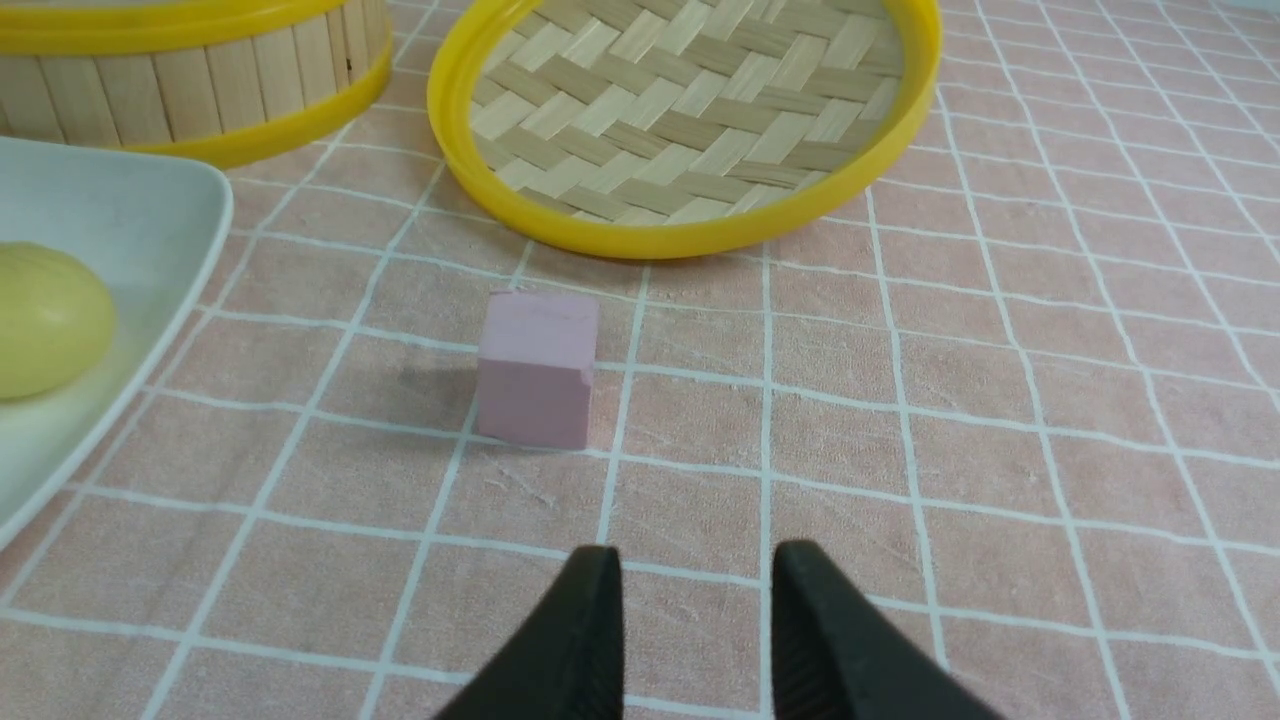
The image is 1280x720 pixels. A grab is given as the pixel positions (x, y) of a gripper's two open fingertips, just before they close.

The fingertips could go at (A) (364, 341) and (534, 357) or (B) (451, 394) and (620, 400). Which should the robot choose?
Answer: B

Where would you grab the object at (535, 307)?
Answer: [[450, 382], [624, 397]]

